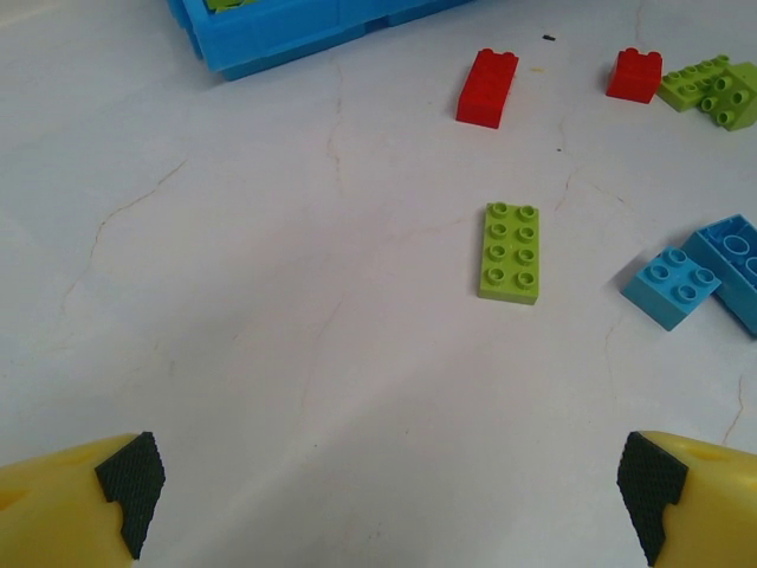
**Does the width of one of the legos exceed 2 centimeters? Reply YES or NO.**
YES

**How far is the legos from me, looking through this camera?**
Depth: 26.5 centimeters.

